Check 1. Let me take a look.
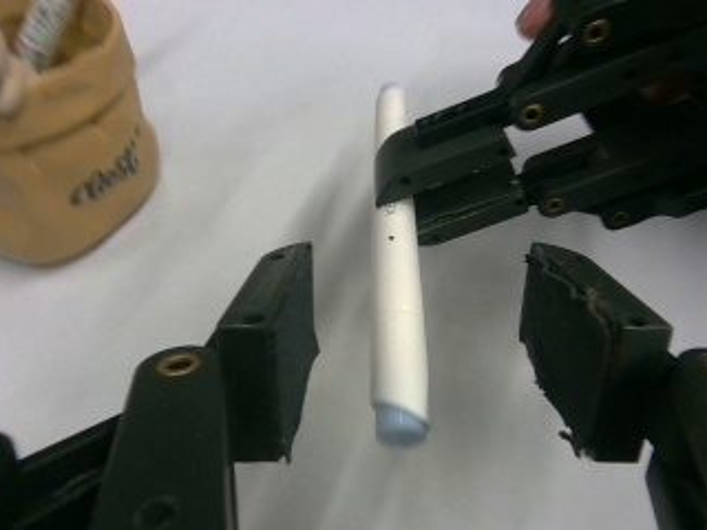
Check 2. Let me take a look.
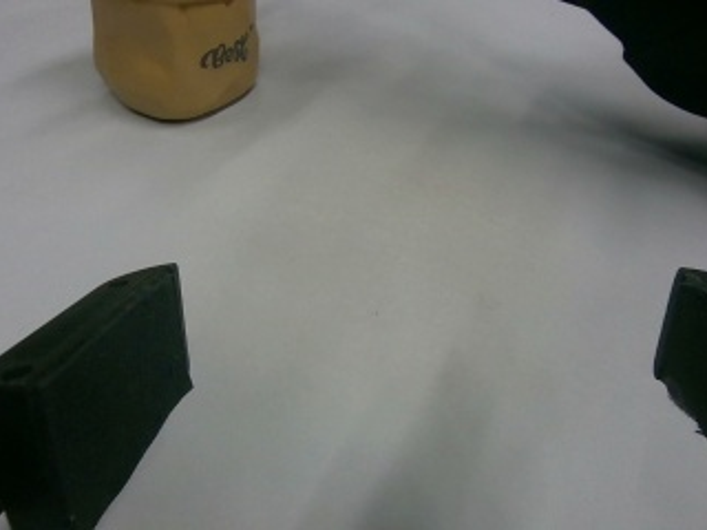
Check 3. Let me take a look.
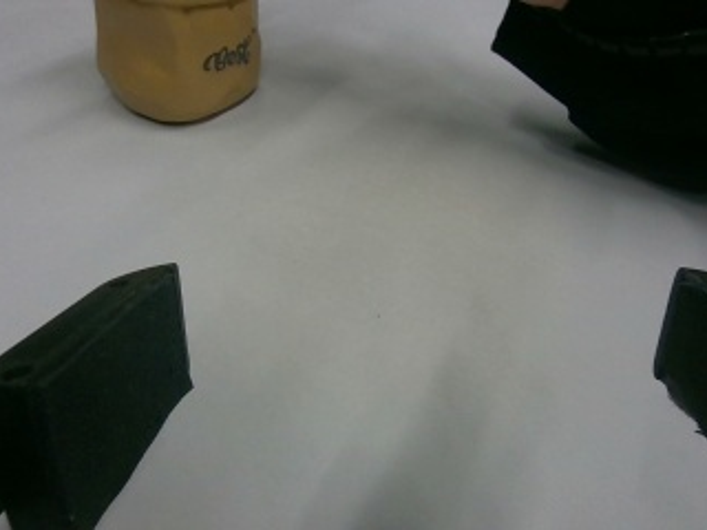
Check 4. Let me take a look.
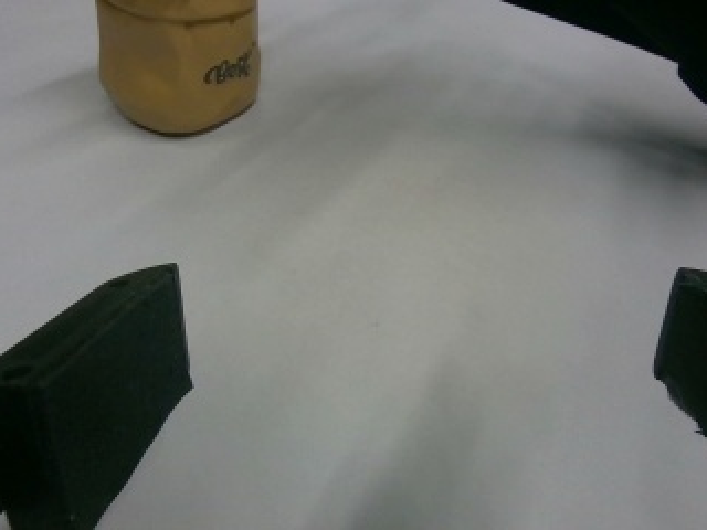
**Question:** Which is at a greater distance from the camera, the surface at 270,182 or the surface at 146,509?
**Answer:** The surface at 270,182

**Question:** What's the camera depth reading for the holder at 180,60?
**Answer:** About 23.1 cm

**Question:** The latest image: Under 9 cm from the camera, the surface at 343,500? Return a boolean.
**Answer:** False

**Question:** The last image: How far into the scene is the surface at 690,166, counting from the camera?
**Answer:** About 32.0 cm

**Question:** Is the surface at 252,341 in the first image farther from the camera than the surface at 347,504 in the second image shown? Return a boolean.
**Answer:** False

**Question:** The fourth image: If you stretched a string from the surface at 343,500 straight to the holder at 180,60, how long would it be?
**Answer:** About 20.5 cm

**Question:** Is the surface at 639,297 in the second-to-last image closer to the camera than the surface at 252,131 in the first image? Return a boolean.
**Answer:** True

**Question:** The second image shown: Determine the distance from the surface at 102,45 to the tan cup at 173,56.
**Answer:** About 4.0 cm

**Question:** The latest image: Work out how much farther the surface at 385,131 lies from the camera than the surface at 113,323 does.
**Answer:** About 22.5 cm

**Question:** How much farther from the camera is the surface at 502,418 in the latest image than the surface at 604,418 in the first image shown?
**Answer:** 10.1 cm

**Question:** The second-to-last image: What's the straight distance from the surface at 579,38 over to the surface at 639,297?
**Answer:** About 14.4 cm

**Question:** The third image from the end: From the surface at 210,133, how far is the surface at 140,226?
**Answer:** About 7.2 cm

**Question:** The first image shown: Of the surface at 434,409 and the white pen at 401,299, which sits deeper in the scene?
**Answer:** The surface at 434,409

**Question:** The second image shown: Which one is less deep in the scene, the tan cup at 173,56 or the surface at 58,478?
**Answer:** The surface at 58,478

